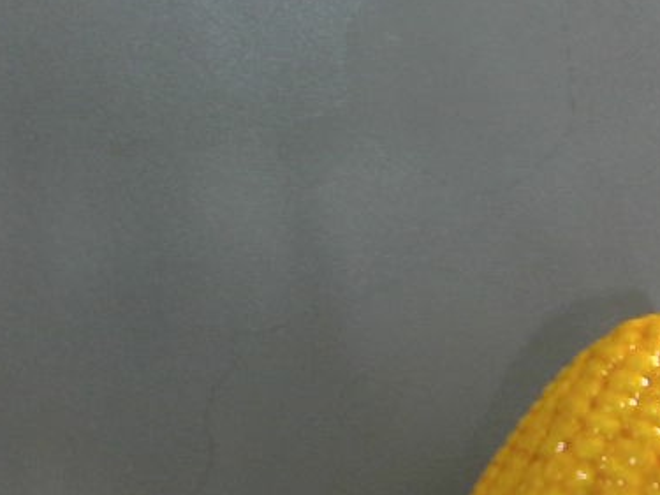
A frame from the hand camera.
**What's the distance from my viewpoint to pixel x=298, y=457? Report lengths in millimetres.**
196

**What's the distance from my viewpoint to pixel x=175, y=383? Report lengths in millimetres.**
199

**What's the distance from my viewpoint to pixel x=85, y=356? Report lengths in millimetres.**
200

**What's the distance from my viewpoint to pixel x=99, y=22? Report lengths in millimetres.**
217

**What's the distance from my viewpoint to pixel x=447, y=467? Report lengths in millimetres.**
196

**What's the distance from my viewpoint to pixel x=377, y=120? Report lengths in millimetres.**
213

